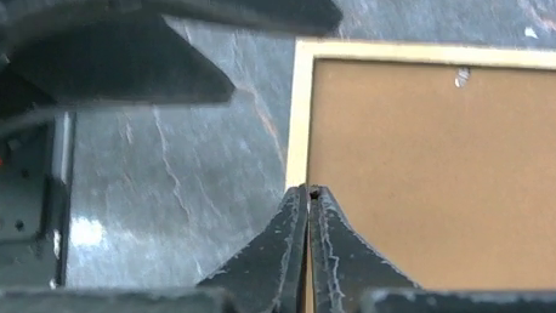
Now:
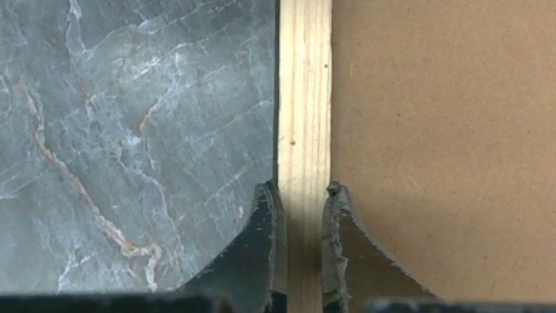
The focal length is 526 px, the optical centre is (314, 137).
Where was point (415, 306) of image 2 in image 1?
on the gripper
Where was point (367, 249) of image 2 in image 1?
on the gripper
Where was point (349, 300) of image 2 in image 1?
on the gripper
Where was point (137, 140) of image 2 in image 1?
out of view
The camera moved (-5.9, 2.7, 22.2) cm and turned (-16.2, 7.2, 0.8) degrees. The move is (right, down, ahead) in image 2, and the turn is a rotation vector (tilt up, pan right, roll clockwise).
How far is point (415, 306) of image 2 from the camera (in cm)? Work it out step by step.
Match in image 1: it moves with the camera, so can't triangulate
Estimated depth ≈ 3.3 cm
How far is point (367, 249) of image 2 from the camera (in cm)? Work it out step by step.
Match in image 1: it moves with the camera, so can't triangulate
Estimated depth ≈ 9.6 cm
